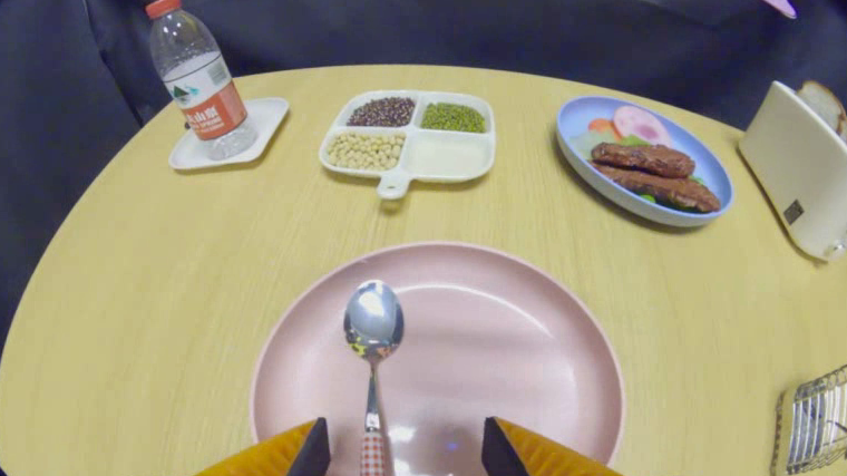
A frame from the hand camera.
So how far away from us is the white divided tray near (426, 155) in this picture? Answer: about 31.0 cm
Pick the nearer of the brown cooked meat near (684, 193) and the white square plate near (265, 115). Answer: the brown cooked meat
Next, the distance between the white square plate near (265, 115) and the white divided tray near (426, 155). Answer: about 22.8 cm
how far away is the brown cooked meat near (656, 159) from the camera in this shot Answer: about 26.2 cm
